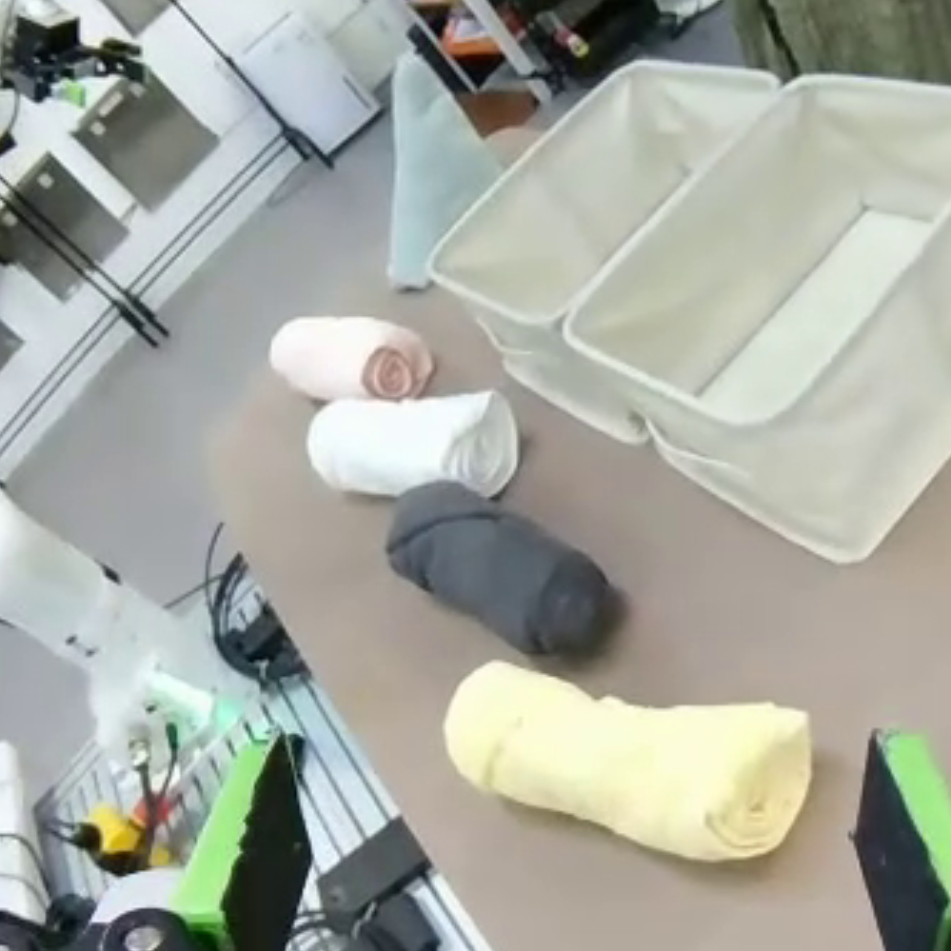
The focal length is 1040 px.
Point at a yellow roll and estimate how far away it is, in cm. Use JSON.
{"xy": [706, 783], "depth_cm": 49.8}
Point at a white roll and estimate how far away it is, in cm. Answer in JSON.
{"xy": [369, 446], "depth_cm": 87.6}
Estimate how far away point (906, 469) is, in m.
0.607
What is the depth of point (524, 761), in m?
0.582
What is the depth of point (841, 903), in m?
0.501
